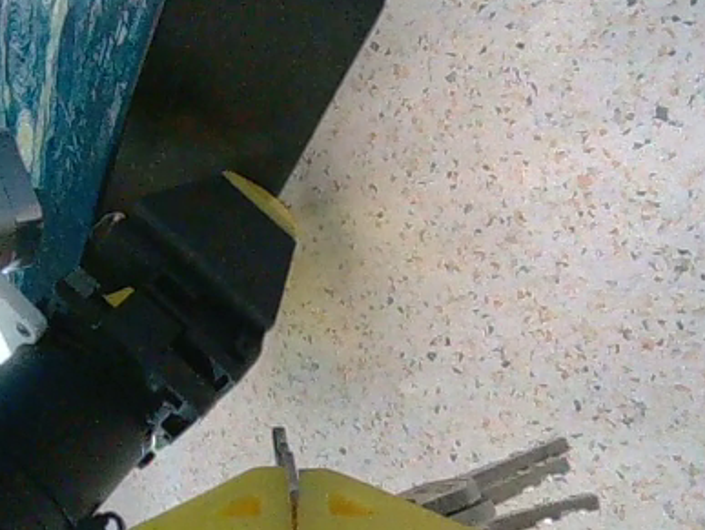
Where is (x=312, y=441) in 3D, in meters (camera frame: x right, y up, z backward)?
(-0.018, -0.077, -0.314)

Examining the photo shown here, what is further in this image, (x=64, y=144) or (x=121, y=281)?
(x=64, y=144)

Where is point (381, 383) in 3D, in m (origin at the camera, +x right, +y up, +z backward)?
(0.011, -0.045, -0.275)

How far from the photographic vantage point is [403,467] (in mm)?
270

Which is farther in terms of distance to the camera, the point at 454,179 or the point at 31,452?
the point at 454,179

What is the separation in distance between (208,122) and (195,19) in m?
0.046

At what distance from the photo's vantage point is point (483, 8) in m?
0.221

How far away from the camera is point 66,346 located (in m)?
0.222

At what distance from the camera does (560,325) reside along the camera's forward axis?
212 mm

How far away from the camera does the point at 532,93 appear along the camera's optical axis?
211 millimetres

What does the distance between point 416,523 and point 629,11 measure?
0.517 ft

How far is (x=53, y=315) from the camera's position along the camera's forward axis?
21.8cm

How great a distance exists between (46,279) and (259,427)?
0.406 feet

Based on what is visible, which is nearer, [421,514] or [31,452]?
[421,514]

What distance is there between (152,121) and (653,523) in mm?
193

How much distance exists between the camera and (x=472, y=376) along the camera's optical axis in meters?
0.239

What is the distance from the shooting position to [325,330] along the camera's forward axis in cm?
29.9

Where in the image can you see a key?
(285, 458)
